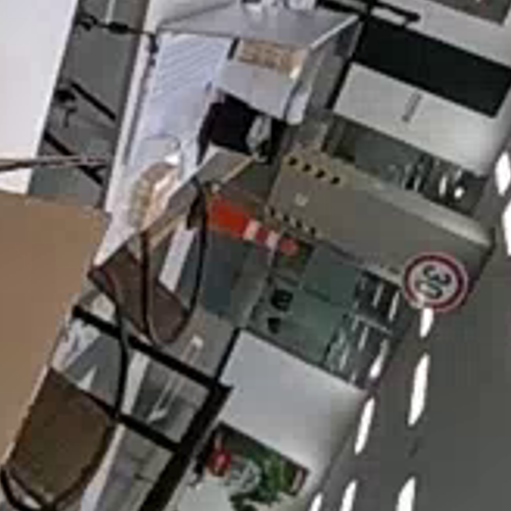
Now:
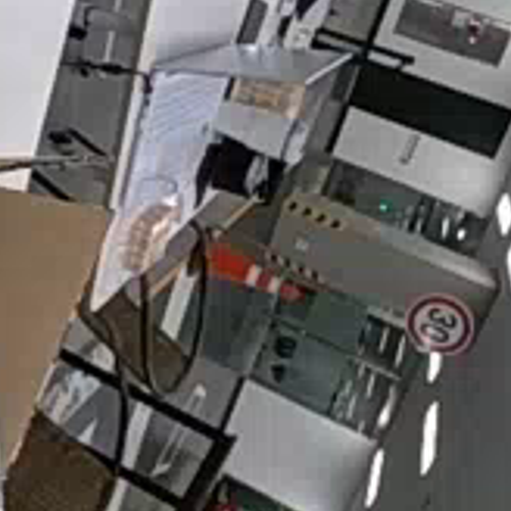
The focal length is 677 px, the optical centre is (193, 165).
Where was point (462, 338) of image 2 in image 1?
[455, 294]
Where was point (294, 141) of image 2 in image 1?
[296, 101]
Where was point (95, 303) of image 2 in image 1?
[98, 259]
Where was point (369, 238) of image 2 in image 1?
[367, 194]
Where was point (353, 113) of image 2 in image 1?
[355, 70]
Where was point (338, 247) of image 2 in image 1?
[336, 203]
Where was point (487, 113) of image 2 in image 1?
[490, 73]
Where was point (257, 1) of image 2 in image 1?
out of view
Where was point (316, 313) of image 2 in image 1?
[312, 267]
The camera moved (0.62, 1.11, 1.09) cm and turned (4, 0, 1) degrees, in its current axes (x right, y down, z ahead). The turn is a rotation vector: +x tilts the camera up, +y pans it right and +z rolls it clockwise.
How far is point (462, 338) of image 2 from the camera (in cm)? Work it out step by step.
In image 1: (455, 294)
Lens distortion: small
Without the rotation = (455, 294) rotated by (-4, 0, -1) degrees = (462, 339)
Parallax in y = 339 − 338 = 1 px, too small to triangulate
Estimated depth ≈ 471.3 cm
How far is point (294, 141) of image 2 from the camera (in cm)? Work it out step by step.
In image 1: (296, 101)
Lens distortion: small
Without the rotation = (296, 101) rotated by (-4, 0, -1) degrees = (295, 147)
Parallax in y = 147 − 141 = 6 px, too small to triangulate
Estimated depth ≈ 141.4 cm
